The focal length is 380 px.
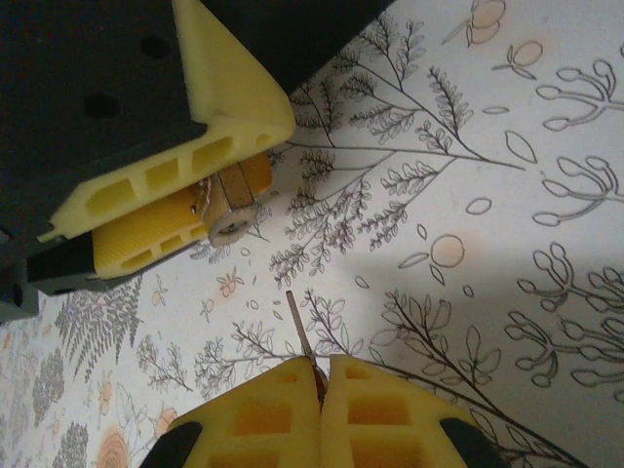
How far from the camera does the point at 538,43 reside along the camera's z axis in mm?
96

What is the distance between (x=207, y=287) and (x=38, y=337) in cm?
26.5

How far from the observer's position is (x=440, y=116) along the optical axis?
111mm

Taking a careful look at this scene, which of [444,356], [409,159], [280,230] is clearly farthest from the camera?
[280,230]

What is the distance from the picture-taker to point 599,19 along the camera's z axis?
0.288 ft

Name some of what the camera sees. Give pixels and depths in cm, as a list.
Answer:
- thin silver metal key (298, 322): 12.7 cm
- tiny brass-coloured padlock (230, 207): 9.4 cm

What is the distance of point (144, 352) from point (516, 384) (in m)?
0.18

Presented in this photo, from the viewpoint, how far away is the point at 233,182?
0.314 feet

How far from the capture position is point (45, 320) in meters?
0.33

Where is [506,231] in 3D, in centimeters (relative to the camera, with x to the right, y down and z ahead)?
(4.6, -0.1, 9.1)

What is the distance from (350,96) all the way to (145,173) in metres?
0.09

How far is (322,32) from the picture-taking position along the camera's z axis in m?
0.14

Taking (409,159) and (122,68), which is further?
(409,159)

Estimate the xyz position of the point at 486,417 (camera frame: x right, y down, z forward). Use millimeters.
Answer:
(38, 41, 84)

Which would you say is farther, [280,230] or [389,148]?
[280,230]

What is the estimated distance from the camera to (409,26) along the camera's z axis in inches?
5.01

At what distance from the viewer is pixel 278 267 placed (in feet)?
0.47

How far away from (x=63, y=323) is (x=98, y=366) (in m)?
0.09
